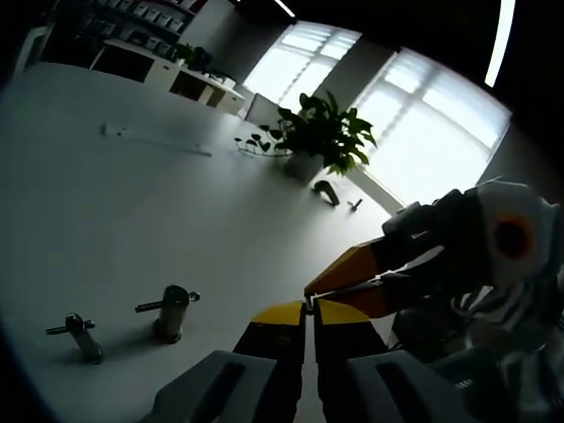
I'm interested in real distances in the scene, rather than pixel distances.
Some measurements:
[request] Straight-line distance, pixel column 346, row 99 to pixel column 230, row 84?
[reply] ~206 cm
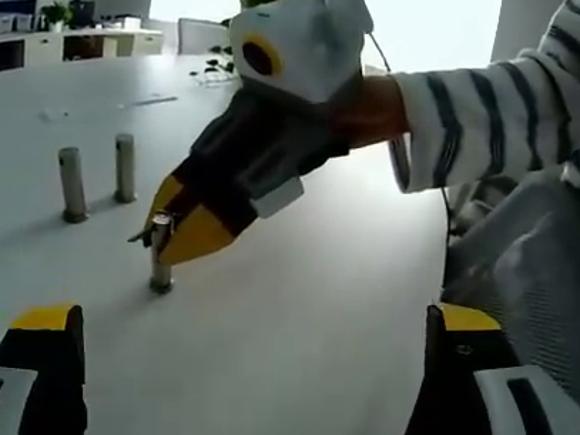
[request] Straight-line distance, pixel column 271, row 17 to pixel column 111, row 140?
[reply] ~32 cm
